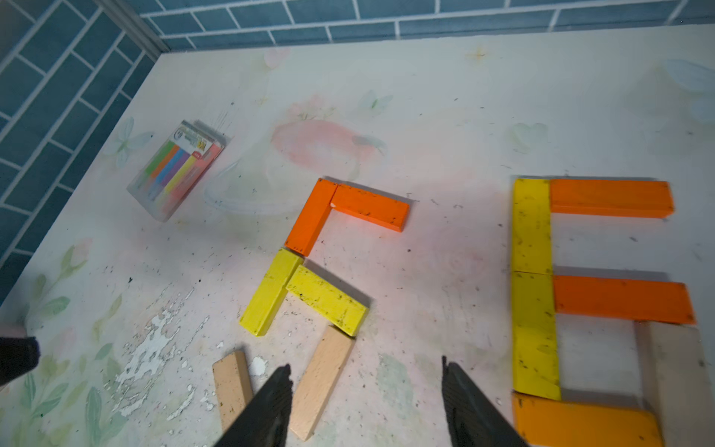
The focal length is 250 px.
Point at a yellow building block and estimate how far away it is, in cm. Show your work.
Position in the image: (530, 221)
Edges: (531, 179), (531, 272)
Size in the image = 272 - 179 = 93 px
Physical size ≈ 8.8 cm
Depth = focal length · physical size / size in the image = 250 · 8.8 / 93 = 23.7 cm
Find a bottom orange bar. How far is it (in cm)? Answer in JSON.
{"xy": [634, 300], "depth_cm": 19.8}
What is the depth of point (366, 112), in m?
0.357
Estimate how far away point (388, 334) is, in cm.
24.7
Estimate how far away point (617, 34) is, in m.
0.301
